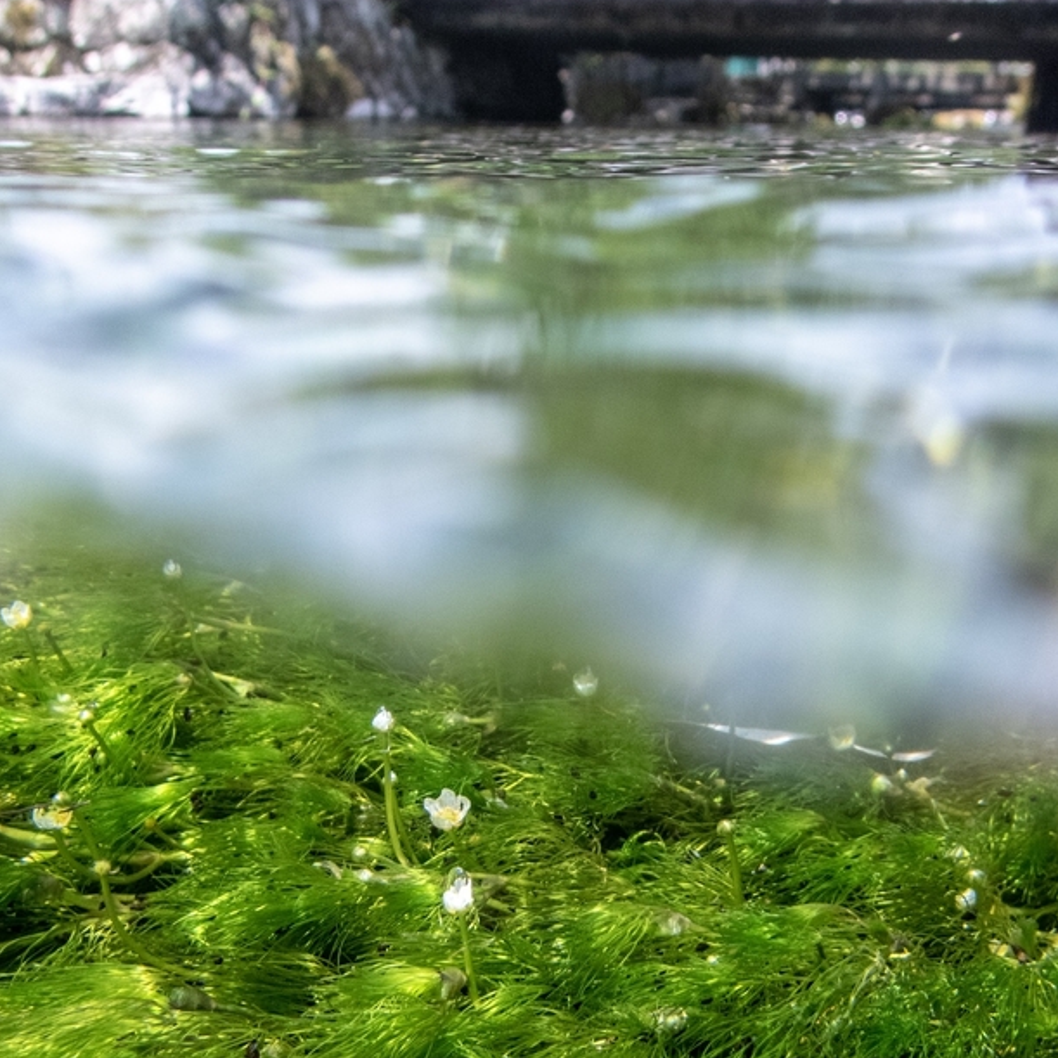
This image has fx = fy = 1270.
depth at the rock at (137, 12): 4643 mm.
